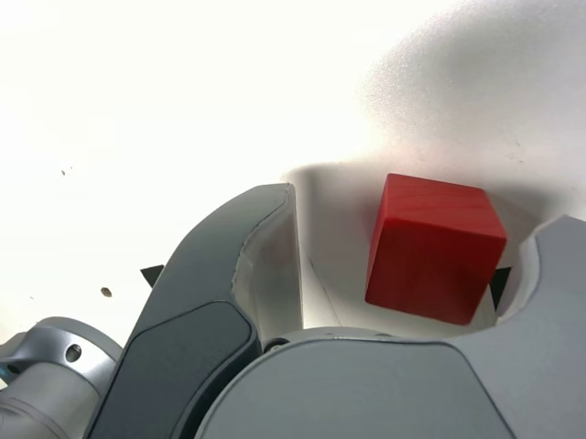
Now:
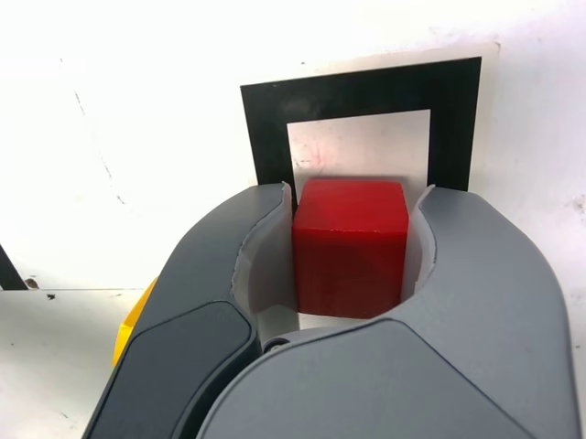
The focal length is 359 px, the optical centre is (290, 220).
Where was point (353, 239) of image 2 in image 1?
moved
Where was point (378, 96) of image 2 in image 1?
out of view
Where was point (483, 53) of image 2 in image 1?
out of view
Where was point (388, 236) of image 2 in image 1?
moved
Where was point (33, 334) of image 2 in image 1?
out of view
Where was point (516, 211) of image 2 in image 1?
out of view
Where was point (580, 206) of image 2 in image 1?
out of view
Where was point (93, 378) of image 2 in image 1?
out of view
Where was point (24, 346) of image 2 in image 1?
out of view
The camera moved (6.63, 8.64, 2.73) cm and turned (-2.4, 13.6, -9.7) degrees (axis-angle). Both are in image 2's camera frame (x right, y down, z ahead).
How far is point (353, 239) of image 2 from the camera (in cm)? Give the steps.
Same point in image 1: it moved, so can't triangulate
Depth by eye ≈ 11.8 cm
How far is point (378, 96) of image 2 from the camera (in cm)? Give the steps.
Same point in image 1: out of view, so can't triangulate
Depth by eye ≈ 15.0 cm
